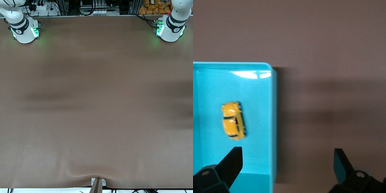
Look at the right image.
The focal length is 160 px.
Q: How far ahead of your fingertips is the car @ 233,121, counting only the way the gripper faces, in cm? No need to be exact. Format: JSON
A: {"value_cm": 23}
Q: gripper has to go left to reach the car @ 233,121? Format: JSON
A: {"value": true}
